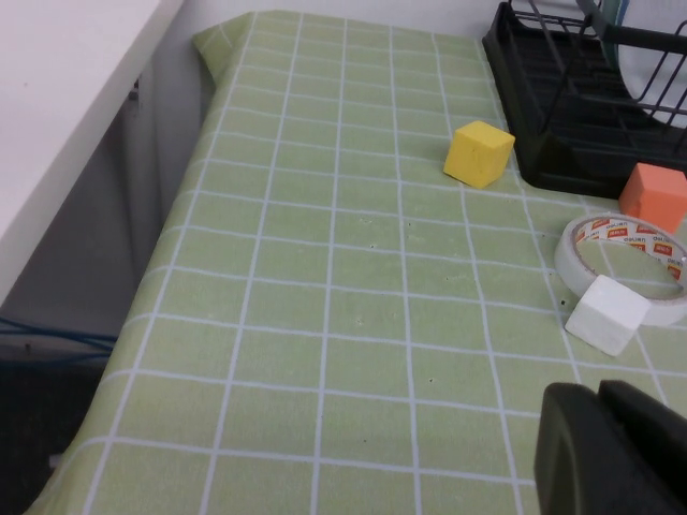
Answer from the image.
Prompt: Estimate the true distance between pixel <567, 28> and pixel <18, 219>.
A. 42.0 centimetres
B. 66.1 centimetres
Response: B

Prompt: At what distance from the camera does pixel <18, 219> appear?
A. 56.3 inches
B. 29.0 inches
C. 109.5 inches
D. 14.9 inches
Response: D

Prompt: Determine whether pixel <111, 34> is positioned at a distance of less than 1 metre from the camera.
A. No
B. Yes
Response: B

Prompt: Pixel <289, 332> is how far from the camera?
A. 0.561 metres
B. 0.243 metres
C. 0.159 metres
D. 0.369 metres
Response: D

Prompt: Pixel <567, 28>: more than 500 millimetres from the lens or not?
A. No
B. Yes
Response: B

